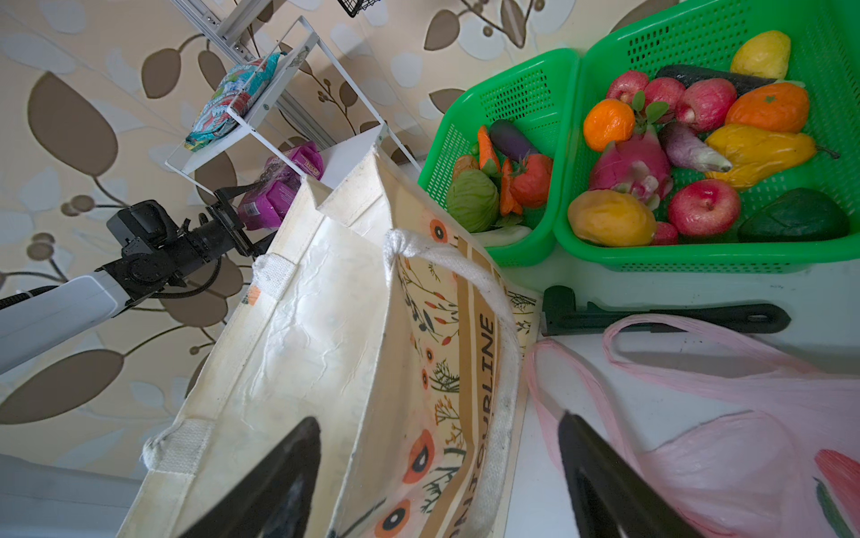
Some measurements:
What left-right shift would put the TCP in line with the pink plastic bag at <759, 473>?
26.5 centimeters right, approximately.

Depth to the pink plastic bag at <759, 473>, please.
Approximately 24.7 centimeters.

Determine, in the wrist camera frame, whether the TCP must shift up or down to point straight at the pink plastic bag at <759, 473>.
Go down.

